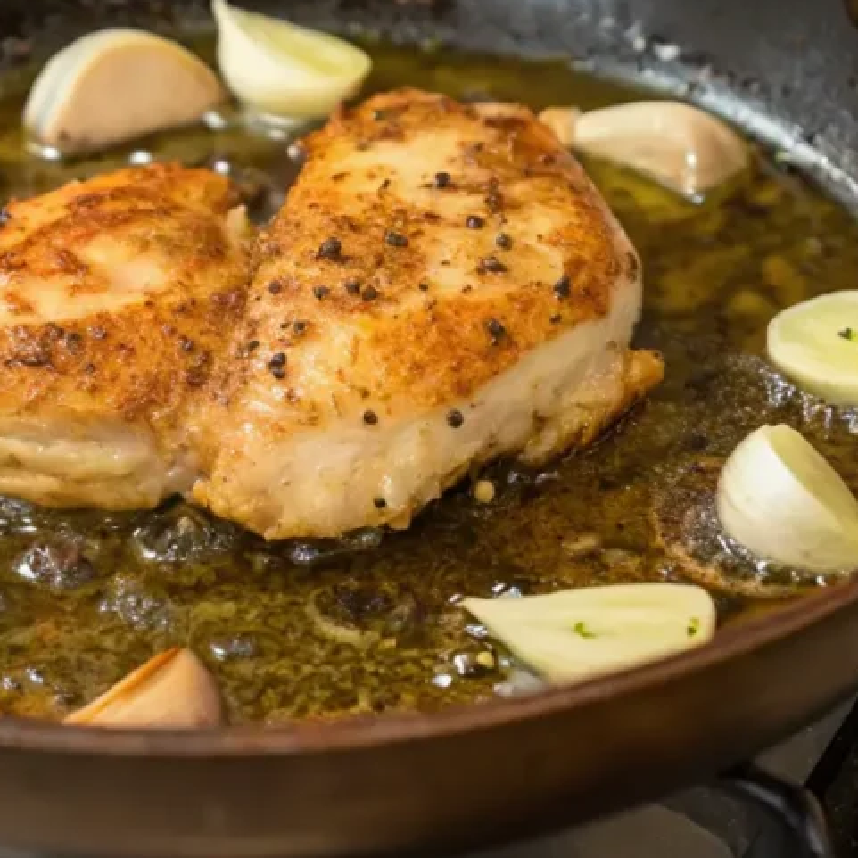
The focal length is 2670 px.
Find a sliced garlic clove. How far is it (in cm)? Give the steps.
Pixel: (598, 627)
Edge pixels: (491, 632), (716, 619)
Apparent span = √((716 - 491)² + (632 - 619)²) = 225 px
Real span ≈ 3.3 cm
Distance from the camera = focal length · real span / apparent span = 2670 · 3.3 / 225 = 39.2 cm
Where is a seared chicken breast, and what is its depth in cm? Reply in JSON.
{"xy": [36, 348], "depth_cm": 42.9}
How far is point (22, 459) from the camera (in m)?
0.43
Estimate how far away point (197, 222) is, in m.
0.45
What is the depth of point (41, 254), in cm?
44.3
